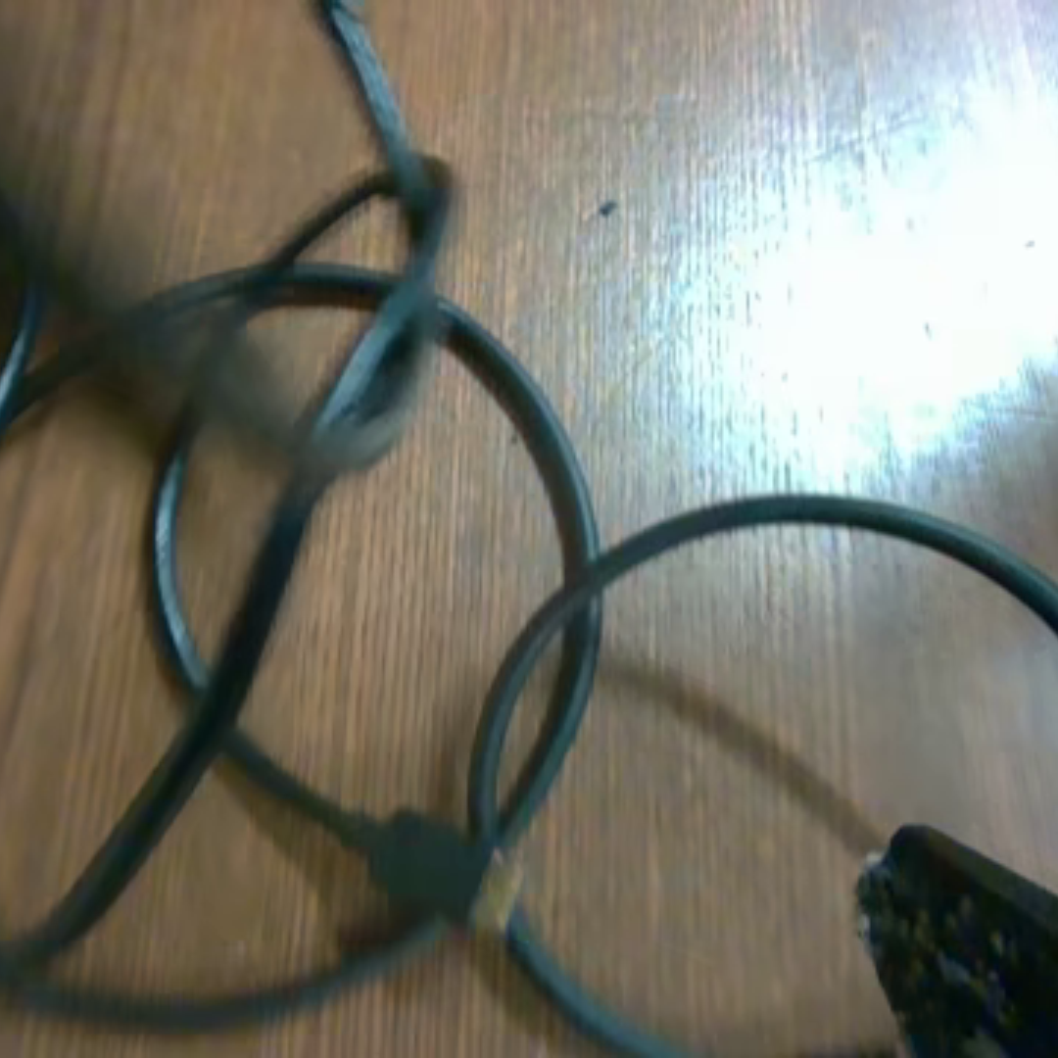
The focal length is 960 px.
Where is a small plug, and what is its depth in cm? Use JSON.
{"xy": [445, 877], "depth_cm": 18.6}
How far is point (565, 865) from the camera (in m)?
0.187
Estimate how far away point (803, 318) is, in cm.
22.6
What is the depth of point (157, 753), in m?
0.195
